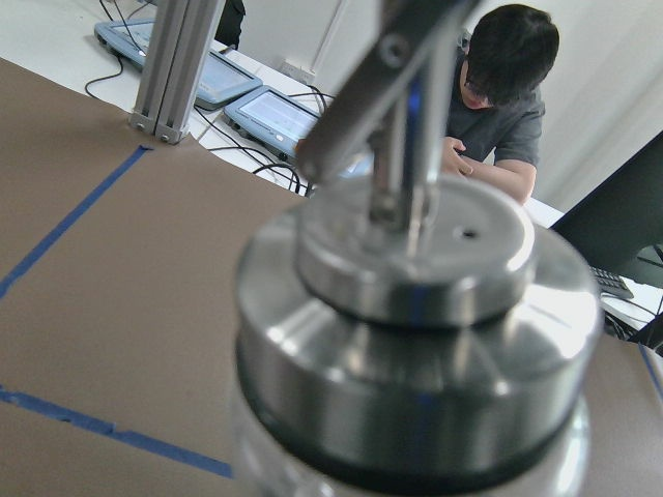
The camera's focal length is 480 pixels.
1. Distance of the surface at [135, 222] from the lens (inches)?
19.7 inches
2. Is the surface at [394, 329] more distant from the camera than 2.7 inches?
yes
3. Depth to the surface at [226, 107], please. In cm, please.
93.2 centimeters
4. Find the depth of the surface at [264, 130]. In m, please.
0.920 meters
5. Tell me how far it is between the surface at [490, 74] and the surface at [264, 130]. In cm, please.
58.4 centimeters
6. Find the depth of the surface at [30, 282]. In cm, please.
39.8 centimeters
